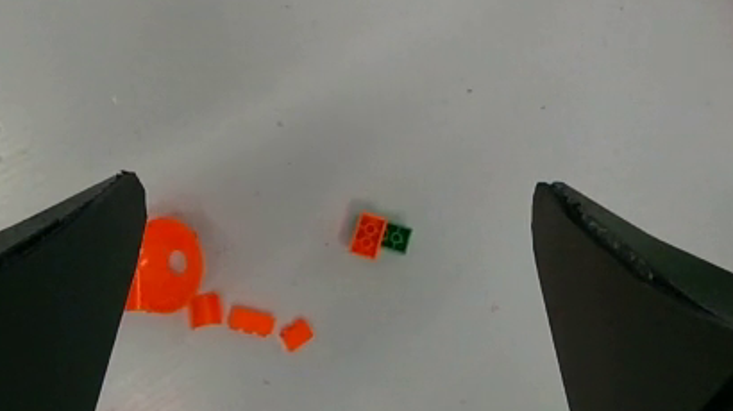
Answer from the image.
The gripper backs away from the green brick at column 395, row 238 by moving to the left.
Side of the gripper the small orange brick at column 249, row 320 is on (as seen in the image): left
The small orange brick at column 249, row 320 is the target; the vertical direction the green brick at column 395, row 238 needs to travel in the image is down.
